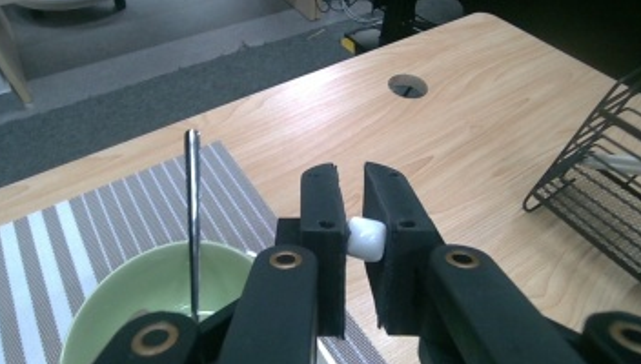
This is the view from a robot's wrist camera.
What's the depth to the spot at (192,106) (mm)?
1322
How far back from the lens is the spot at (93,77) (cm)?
138.8
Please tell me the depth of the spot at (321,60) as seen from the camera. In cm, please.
155.3
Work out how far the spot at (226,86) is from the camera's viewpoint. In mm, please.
1403
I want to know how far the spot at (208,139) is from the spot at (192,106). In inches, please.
38.9
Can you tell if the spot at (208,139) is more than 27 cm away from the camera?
yes
